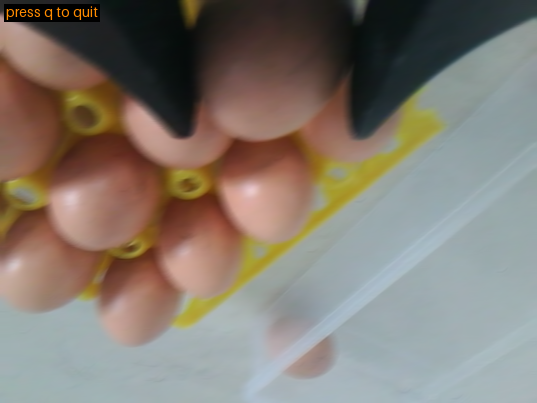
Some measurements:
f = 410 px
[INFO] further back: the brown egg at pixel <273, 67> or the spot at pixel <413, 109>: spot at pixel <413, 109>
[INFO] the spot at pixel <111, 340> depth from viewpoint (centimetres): 33
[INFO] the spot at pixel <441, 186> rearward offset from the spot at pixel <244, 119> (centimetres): 13
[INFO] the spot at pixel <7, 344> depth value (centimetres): 32
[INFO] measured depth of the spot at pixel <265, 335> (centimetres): 30
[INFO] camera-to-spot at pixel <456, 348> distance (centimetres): 39
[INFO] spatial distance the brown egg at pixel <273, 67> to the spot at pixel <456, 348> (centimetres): 37
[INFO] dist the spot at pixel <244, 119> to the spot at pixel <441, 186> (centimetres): 16
